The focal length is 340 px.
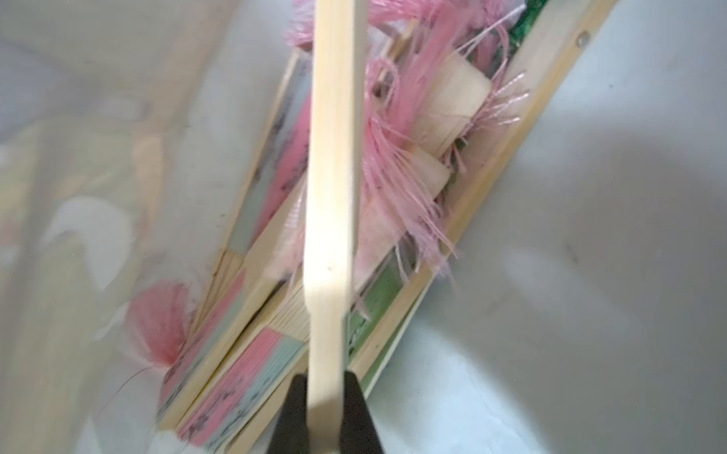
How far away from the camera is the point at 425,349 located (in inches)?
7.07

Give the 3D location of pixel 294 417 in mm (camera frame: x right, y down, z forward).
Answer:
(-16, 40, 78)

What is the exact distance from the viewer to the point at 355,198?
0.256ft

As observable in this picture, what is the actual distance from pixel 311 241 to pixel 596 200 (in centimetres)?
12.2

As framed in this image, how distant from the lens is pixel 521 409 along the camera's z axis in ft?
0.492

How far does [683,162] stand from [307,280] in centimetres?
13.6

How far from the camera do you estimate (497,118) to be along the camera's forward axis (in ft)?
0.536

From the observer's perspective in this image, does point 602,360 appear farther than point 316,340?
Yes

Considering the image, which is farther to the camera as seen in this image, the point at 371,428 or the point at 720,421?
the point at 720,421

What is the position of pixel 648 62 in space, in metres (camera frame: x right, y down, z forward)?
(0.106, -0.058, 0.136)

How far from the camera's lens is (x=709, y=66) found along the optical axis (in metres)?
0.125

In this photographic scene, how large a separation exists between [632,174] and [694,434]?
3.13 inches

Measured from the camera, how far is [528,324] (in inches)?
5.98

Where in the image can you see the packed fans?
(254, 366)

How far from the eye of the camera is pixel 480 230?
16.8 cm

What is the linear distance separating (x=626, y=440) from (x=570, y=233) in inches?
2.65

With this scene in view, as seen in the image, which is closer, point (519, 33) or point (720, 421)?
point (720, 421)

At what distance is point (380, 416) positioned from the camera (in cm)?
19.1

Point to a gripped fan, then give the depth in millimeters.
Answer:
[333,168], 72 millimeters
